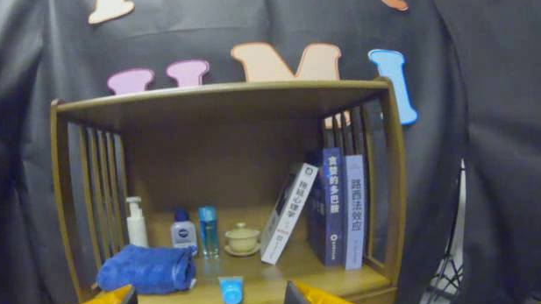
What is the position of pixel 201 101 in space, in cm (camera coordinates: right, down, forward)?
(-11.0, -9.7, 45.5)

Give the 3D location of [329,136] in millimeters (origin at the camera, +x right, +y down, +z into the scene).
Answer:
(164, -52, 784)

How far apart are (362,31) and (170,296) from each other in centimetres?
104.1

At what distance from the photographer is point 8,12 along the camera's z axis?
1.667 feet

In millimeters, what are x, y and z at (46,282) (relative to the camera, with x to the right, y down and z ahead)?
(-654, 445, 578)

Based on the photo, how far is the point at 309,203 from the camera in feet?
2.287

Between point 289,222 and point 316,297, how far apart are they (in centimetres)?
46.7

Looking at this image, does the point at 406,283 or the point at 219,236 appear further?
the point at 406,283

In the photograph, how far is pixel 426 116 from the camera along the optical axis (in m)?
0.926

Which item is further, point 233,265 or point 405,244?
point 405,244

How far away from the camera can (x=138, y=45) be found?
2.446 feet

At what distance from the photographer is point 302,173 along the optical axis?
1.932 feet

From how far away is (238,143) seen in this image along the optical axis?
74.5 centimetres

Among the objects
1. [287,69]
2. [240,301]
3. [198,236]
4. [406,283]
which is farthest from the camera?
[406,283]

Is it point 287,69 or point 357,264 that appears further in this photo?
point 287,69

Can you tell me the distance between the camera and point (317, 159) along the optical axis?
59.3cm

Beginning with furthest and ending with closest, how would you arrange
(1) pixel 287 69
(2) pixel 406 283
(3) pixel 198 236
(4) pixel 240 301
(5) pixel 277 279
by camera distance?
(2) pixel 406 283 > (1) pixel 287 69 > (3) pixel 198 236 > (5) pixel 277 279 > (4) pixel 240 301

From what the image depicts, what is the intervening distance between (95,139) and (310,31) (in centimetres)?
73.5

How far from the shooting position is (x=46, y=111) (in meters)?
0.657

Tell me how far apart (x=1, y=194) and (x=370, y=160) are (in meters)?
0.921

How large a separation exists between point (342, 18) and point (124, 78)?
0.752 meters

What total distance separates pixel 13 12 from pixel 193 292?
1078mm

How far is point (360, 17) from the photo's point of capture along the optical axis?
90.1cm
